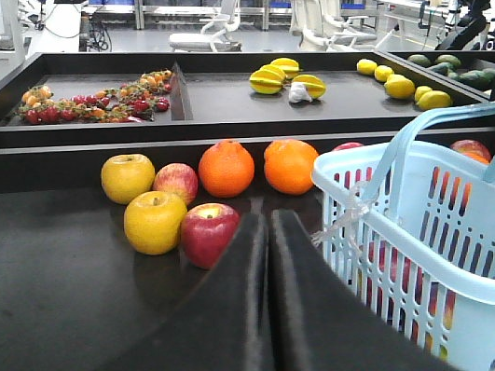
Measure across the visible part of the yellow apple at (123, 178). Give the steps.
Real size ≈ 7.8 cm
Edge pixels: (101, 178), (153, 178)
Size in the image = 153 - 101 = 52 px
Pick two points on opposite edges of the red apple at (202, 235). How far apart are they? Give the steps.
Real size ≈ 7.9 cm
Edge pixels: (188, 258), (223, 204)
Size in the image = √((223 - 188)² + (258 - 204)²) = 64 px
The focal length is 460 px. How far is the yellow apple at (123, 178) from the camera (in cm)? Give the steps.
Distance from the camera = focal length · real size / size in the image = 460 · 7.8 / 52 = 69.0 cm
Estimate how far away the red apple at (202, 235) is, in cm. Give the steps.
Distance from the camera = focal length · real size / size in the image = 460 · 7.9 / 64 = 56.8 cm
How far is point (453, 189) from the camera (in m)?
0.580
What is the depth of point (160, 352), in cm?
6.0
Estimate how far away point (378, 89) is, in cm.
145.4
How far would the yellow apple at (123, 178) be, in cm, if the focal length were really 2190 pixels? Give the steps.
Distance from the camera = focal length · real size / size in the image = 2190 · 7.8 / 52 = 328.5 cm
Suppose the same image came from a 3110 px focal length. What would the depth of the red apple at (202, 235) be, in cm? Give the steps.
Distance from the camera = focal length · real size / size in the image = 3110 · 7.9 / 64 = 383.9 cm
